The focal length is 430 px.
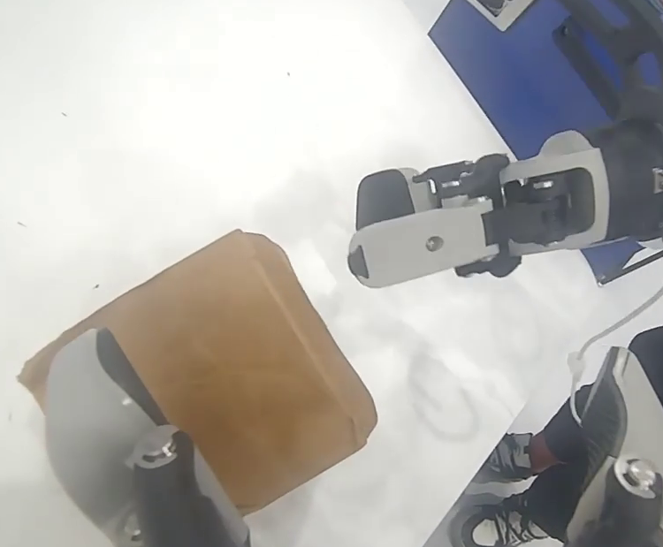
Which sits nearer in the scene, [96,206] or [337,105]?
[96,206]

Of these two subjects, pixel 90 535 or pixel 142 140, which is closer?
pixel 90 535

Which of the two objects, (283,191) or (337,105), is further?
(337,105)

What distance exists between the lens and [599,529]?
0.060m

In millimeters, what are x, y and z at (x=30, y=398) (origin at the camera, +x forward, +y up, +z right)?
(202, -57, -136)

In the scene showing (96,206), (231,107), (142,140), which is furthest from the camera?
(231,107)

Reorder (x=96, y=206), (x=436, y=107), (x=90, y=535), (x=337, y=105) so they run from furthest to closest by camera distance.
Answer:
(x=436, y=107) → (x=337, y=105) → (x=96, y=206) → (x=90, y=535)

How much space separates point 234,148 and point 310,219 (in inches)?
2.77

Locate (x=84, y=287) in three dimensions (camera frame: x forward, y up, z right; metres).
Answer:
(0.235, -0.008, -0.126)

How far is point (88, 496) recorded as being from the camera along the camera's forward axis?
0.252 feet

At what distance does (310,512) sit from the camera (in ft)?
0.725

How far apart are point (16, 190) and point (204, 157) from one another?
105 millimetres

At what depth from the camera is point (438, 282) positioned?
342 mm

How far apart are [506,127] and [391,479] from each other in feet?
1.443

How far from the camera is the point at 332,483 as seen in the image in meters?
0.233

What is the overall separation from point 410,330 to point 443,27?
0.449 m

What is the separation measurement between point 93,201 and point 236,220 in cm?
7.8

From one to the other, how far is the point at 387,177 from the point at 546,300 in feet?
0.797

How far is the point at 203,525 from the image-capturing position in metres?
0.068

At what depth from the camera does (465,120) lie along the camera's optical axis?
0.470 m

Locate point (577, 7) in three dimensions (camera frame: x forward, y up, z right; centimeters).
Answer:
(17.5, 11.4, 10.4)

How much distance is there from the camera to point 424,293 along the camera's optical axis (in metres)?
0.330

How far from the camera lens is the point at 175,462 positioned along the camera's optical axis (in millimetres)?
76
